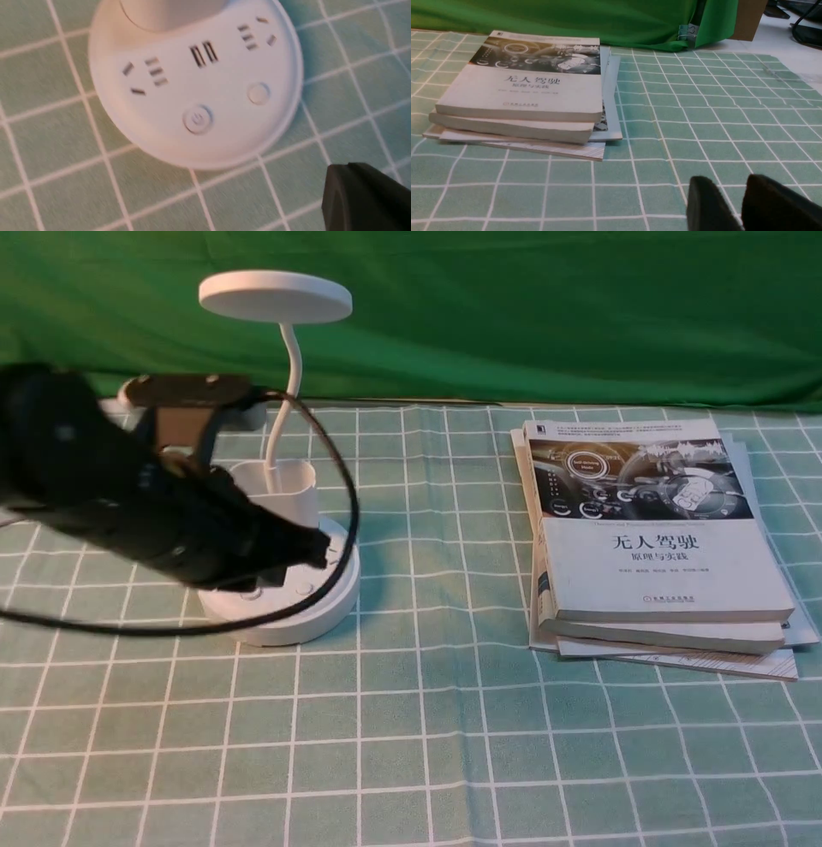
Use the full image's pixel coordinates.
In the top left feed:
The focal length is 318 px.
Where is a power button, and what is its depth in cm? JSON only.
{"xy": [198, 119], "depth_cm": 17.6}
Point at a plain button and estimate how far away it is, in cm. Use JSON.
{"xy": [259, 93], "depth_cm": 18.7}
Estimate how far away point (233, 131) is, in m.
0.18
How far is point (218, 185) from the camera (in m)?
0.20
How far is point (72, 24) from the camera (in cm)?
20.1
